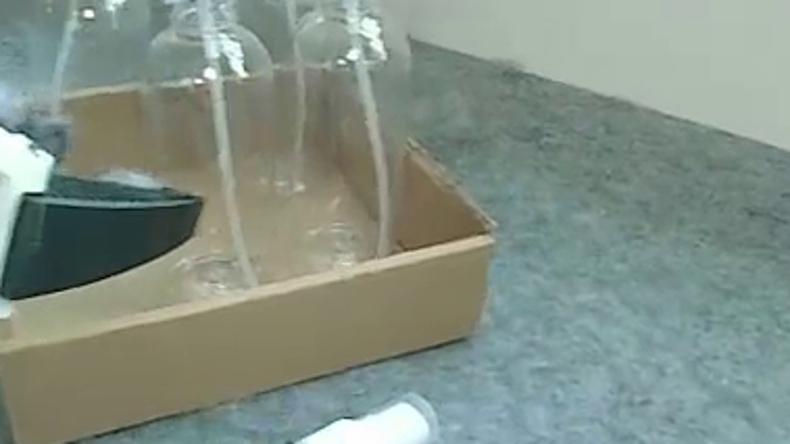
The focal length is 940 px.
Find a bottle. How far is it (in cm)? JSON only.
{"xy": [355, 53], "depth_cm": 29.4}
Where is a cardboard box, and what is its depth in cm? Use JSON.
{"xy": [101, 359], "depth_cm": 25.8}
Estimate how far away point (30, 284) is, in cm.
20.6
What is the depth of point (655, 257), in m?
0.363
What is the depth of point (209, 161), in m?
0.295
